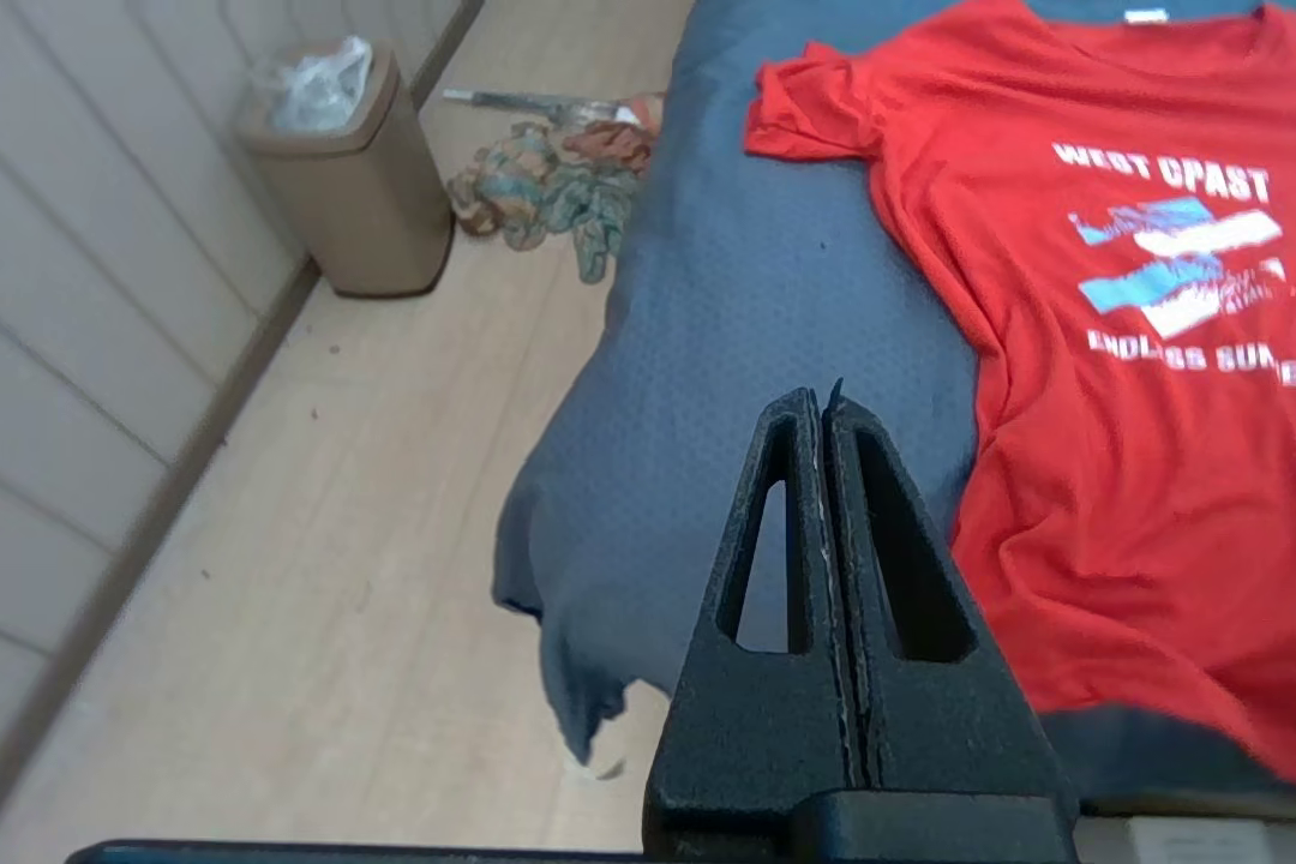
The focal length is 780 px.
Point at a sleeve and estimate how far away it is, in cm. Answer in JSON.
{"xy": [810, 112], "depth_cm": 47.2}
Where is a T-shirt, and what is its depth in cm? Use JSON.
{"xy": [1194, 202], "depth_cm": 46.5}
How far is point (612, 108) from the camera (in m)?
1.355
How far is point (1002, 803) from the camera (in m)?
0.066
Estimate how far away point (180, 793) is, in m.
0.785
